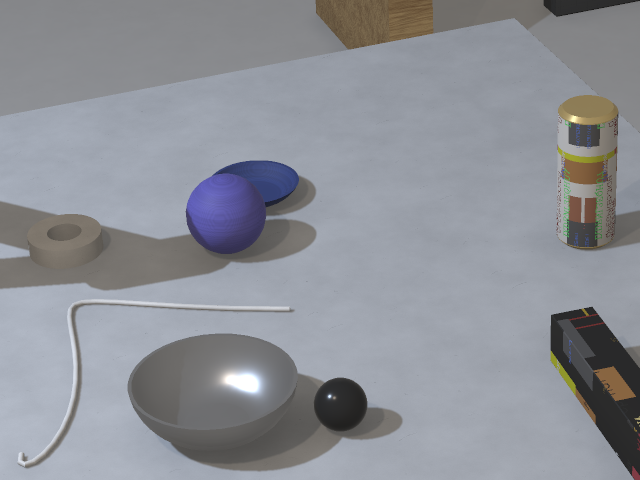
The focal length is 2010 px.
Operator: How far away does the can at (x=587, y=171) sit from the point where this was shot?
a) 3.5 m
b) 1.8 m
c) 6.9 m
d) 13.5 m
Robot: b) 1.8 m
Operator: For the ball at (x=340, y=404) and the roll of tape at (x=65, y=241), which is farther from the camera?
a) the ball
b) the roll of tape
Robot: b) the roll of tape
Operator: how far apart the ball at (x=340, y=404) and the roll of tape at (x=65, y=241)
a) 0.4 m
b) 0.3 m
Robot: a) 0.4 m
